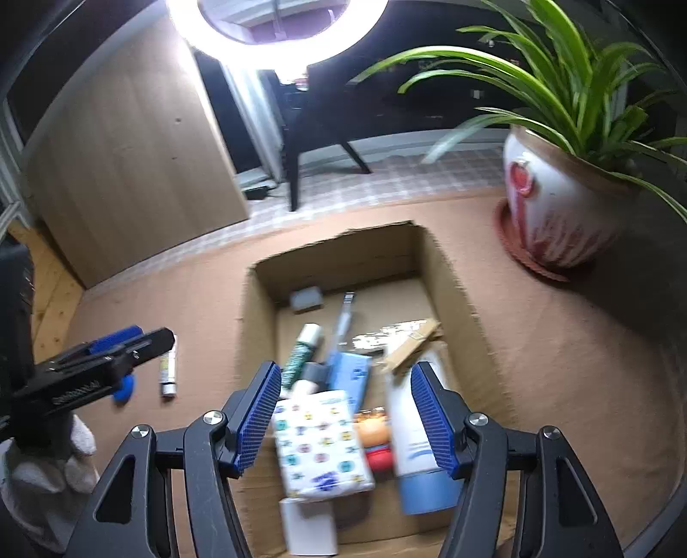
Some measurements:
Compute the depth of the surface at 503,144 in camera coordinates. 42.4cm
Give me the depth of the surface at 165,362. 26.9cm
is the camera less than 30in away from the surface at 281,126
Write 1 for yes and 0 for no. 1
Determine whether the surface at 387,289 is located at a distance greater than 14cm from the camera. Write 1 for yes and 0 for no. 1
